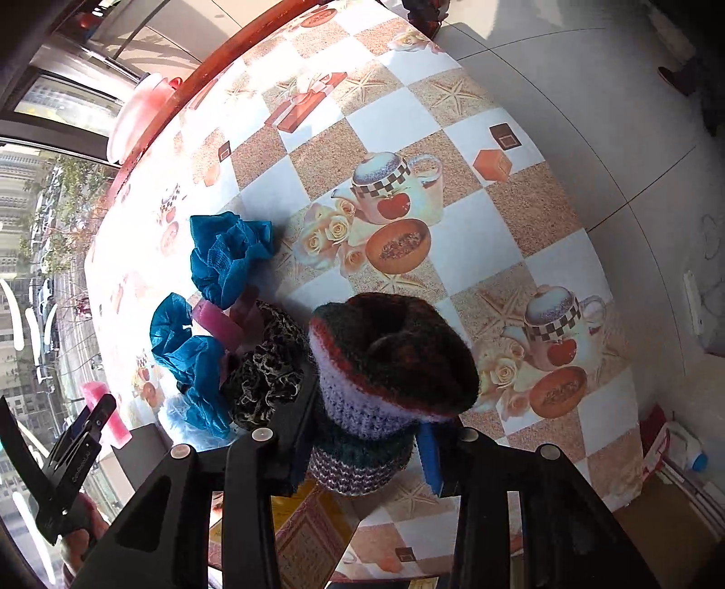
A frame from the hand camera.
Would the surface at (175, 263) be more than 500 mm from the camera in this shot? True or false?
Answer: false
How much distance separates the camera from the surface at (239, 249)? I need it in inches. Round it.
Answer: 9 in
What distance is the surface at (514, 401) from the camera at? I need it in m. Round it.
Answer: 0.19 m
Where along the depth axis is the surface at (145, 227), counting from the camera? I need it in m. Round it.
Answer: 0.31 m
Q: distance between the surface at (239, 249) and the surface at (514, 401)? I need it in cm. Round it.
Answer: 26 cm
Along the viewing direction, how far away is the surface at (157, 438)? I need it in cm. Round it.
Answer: 32 cm
